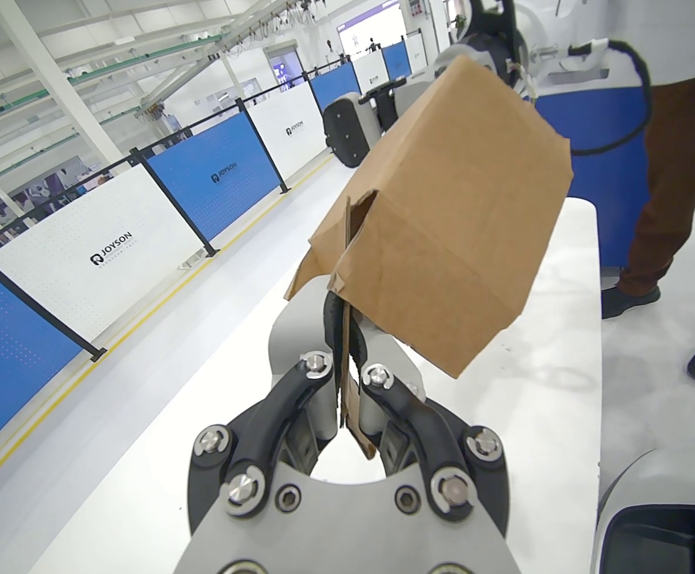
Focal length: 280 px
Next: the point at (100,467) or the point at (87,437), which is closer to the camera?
point at (100,467)

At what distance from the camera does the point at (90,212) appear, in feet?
7.0

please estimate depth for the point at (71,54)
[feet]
11.1

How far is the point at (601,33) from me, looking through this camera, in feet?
0.7

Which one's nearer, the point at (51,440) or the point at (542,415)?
point at (542,415)

